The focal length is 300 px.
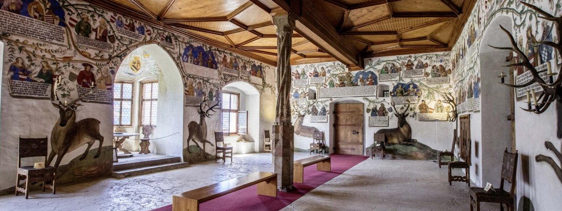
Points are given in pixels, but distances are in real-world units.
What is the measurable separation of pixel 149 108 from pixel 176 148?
3118 millimetres

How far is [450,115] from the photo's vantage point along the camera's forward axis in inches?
371

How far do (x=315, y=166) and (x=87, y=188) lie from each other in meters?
5.22

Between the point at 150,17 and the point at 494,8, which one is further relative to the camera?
the point at 150,17

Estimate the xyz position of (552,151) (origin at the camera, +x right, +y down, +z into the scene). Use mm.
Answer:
(2312, 390, 2533)

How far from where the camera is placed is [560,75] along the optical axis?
2.25 meters

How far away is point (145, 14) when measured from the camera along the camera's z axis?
731cm

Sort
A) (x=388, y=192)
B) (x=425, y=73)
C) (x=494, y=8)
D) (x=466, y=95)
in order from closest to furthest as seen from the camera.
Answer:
(x=494, y=8) → (x=388, y=192) → (x=466, y=95) → (x=425, y=73)

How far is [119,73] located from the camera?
10.8m

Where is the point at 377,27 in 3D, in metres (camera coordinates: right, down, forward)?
(2.57, -2.05, 8.00)

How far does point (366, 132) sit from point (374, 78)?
6.52 ft

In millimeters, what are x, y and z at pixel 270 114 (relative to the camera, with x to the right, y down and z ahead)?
(-415, 384, 12406)

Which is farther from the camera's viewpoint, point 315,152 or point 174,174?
point 315,152

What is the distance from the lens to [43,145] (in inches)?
213

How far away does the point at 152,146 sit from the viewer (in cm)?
955

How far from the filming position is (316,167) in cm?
817

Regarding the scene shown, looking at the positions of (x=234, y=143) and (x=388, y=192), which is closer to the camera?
(x=388, y=192)

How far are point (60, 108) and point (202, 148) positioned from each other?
3.95 meters

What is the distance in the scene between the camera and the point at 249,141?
1197 centimetres

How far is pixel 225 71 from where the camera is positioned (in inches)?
390

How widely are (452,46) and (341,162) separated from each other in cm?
491

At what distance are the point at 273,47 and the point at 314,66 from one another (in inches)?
102

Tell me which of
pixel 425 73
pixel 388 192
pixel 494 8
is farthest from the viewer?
pixel 425 73
